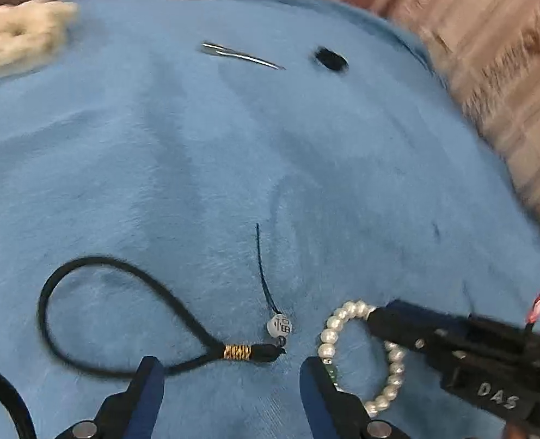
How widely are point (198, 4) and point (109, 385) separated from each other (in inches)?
16.86

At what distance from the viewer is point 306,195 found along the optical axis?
0.756ft

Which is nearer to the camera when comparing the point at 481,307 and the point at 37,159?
the point at 37,159

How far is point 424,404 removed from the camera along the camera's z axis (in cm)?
18.3

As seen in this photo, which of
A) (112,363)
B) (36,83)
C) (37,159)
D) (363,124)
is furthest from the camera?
(363,124)

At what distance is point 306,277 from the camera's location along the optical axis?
0.20m

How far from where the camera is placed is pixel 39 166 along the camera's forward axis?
0.526 feet

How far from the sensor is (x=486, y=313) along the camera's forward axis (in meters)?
0.26

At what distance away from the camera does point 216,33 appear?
0.32 m

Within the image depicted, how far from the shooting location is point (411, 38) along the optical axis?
0.53m

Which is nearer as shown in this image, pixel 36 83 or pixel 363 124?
pixel 36 83

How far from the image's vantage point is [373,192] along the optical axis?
265 mm

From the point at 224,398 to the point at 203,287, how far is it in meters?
0.06

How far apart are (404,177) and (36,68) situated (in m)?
0.33

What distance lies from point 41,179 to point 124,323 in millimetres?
98

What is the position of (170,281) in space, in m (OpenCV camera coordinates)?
(-0.050, 0.031, 0.162)

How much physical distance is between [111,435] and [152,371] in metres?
0.03

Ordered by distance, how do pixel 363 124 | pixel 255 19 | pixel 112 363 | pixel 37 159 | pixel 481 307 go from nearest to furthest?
pixel 112 363
pixel 37 159
pixel 481 307
pixel 363 124
pixel 255 19

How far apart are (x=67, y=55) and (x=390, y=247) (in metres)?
0.30

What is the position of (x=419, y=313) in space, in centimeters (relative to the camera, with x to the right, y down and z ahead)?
(10.0, 5.7, 19.8)

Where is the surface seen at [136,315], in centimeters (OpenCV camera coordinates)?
(-6.3, 4.5, 14.6)

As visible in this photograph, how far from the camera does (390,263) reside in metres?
0.23

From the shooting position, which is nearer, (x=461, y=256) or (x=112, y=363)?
(x=112, y=363)
